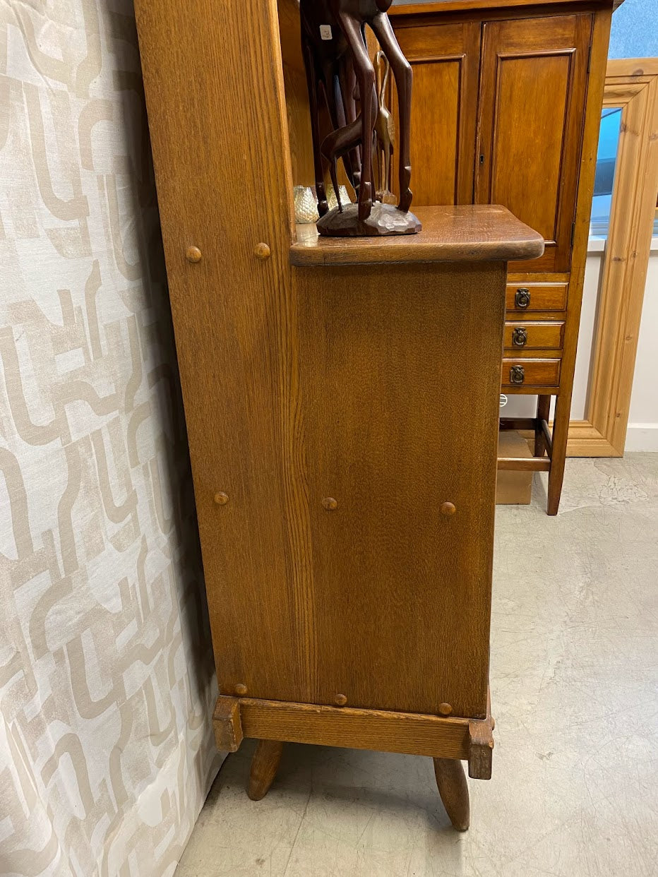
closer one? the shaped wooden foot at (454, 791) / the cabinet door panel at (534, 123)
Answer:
The shaped wooden foot.
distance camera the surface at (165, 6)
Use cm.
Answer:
116.5 cm.
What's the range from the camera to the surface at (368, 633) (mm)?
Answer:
1408 mm.
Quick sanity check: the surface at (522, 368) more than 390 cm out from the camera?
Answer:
No.
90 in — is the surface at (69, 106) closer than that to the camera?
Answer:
Yes.
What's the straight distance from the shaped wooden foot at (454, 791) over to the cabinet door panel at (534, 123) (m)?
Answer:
1.530 m.
